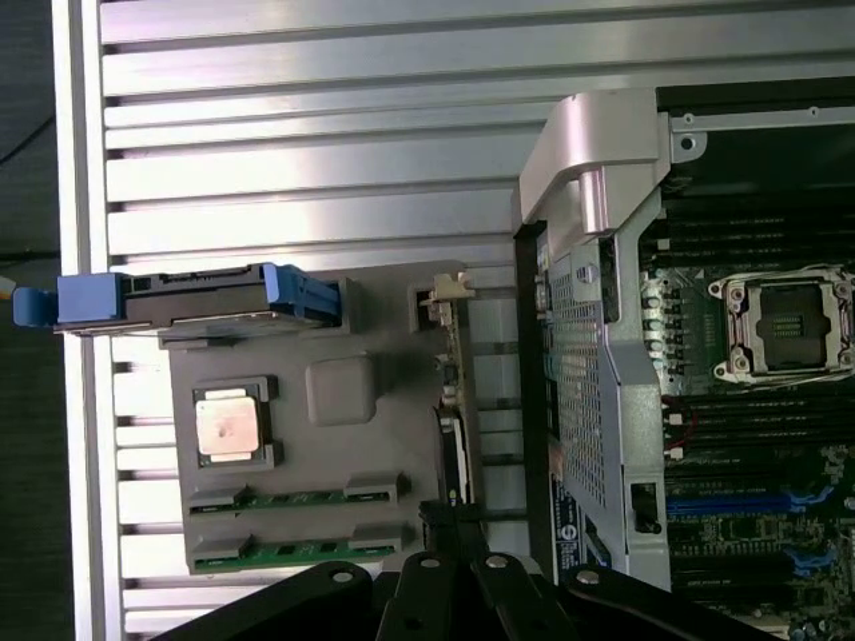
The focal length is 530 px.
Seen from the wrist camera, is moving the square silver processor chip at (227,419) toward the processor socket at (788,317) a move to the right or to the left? Right
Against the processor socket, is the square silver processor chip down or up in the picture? Down
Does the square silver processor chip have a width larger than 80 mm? Nope
